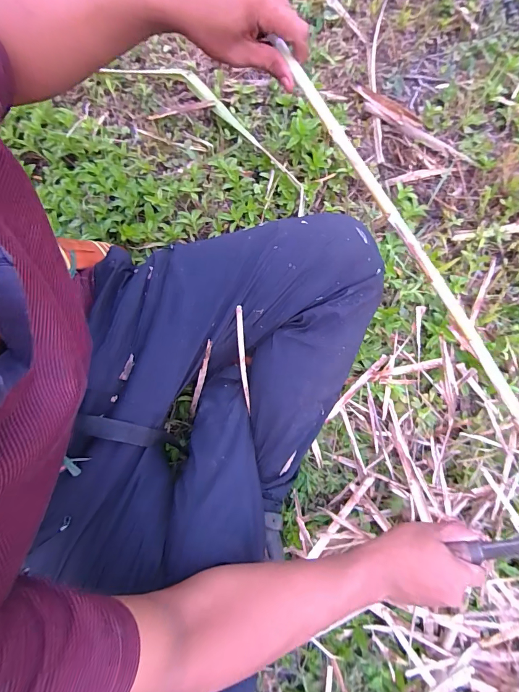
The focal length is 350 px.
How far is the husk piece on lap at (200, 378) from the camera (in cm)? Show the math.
Endpoints: (210, 340), (191, 417)
True size: about 11.3 cm
Apparent size = sqrt((210 - 191)^2 + (417 - 340)^2) = 79 px
Depth = focal length * true size / apparent size = 350 * 11.3 / 79 = 50.1 cm
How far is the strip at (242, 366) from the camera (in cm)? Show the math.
Endpoints: (238, 305), (248, 413)
True size: about 14.4 cm
Apparent size = sqrt((248 - 238)^2 + (413 - 305)^2) = 108 px
Depth = focal length * true size / apparent size = 350 * 14.4 / 108 = 46.7 cm
